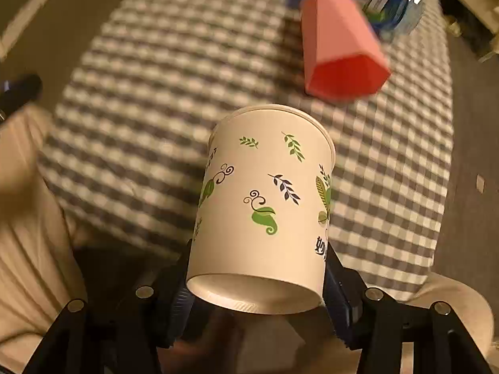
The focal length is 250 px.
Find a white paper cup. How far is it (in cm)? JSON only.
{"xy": [260, 233], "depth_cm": 7.9}
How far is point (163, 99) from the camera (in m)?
0.177
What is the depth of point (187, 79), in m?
0.182
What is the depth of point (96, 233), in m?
0.174
